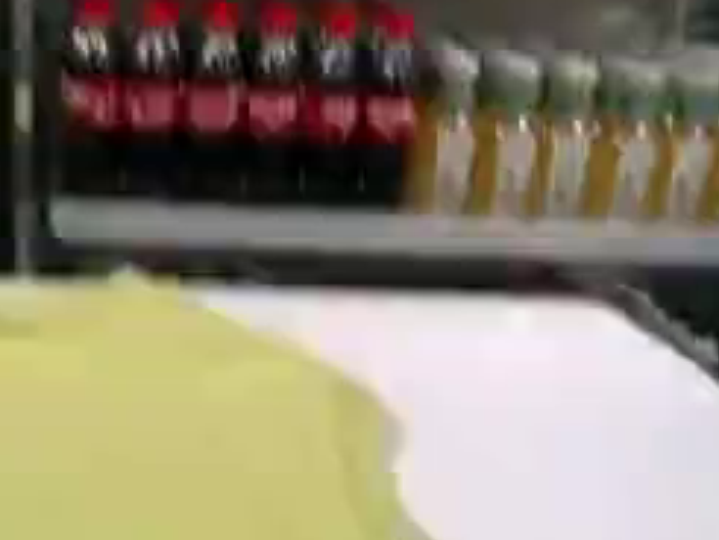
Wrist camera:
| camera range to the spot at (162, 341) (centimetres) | 44.1 |
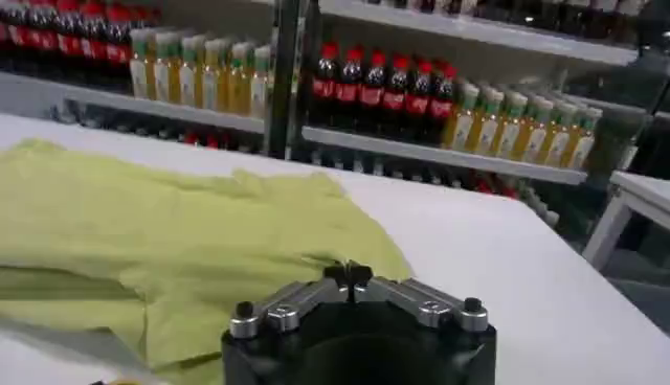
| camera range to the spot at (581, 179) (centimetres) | 107.0 |
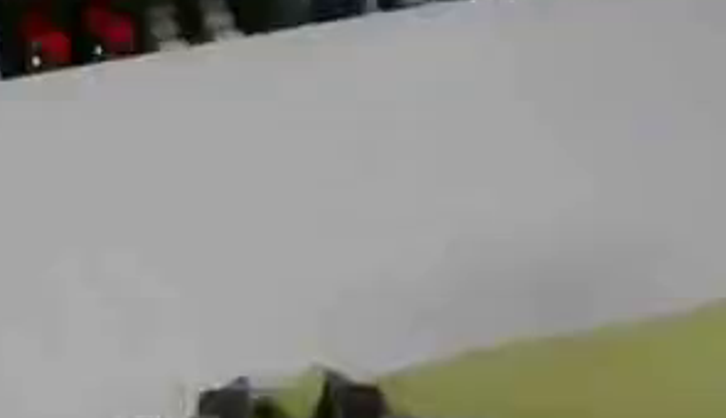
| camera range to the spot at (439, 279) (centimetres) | 27.5 |
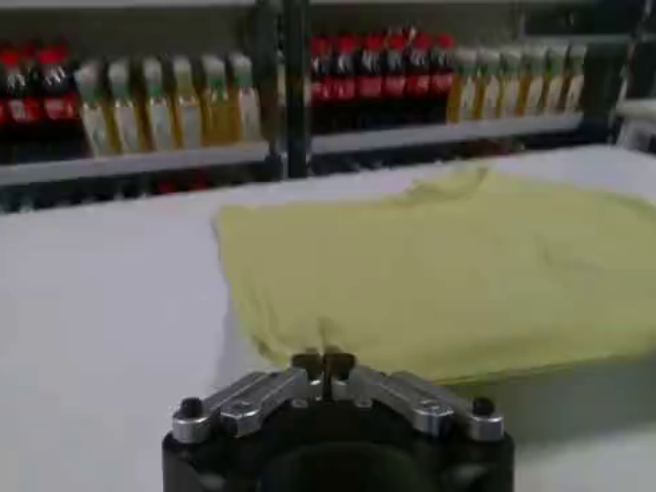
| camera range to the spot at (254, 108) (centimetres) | 110.9 |
